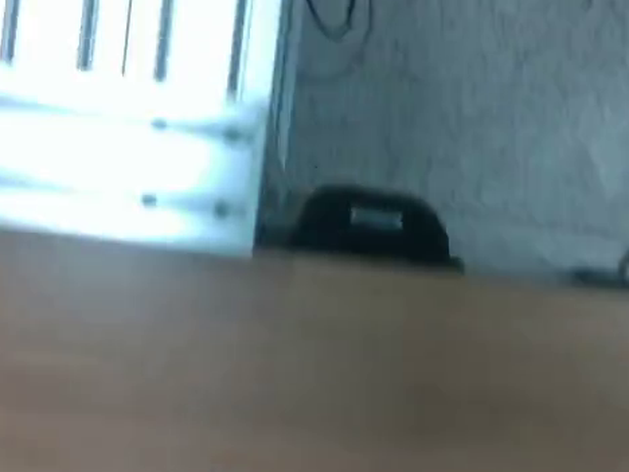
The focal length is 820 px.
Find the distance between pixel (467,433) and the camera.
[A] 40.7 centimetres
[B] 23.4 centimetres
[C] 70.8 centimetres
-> [A]
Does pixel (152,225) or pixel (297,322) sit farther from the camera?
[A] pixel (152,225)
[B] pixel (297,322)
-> [B]
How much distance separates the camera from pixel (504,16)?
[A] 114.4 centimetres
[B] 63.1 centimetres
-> [A]
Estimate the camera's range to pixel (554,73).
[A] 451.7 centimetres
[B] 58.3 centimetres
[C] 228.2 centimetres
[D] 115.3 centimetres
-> [D]
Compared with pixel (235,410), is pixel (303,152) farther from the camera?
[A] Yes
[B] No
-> [A]
